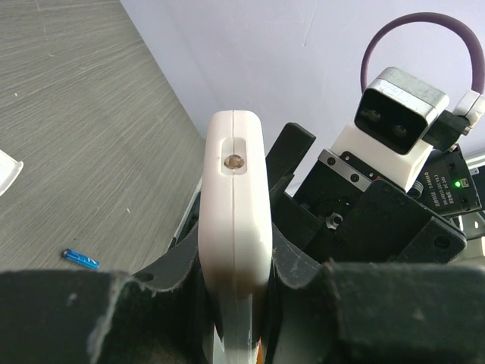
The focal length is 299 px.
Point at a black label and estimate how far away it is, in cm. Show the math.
Location: (446, 191)
Endpoints: (433, 173), (444, 207)
Apparent span = sqrt((444 - 433)^2 + (207 - 173)^2) = 36 px
Physical span: about 2.7 cm
Distance = focal length * physical span / apparent span = 299 * 2.7 / 36 = 22.4 cm
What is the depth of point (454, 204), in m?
0.23
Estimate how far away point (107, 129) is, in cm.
44.7
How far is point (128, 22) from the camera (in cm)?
60.8
